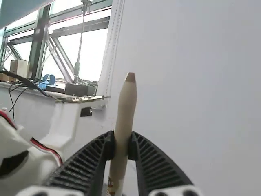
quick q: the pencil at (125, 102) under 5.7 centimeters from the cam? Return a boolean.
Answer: false
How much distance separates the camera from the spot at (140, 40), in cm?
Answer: It's 69.5 centimeters away.
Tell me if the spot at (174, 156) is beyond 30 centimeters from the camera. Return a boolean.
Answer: true
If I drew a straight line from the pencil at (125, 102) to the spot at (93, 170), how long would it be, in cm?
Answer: It comes to 4.6 centimeters.
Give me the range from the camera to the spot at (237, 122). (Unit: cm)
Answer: Its depth is about 47.5 centimeters.
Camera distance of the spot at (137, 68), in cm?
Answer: 69.3 centimeters.
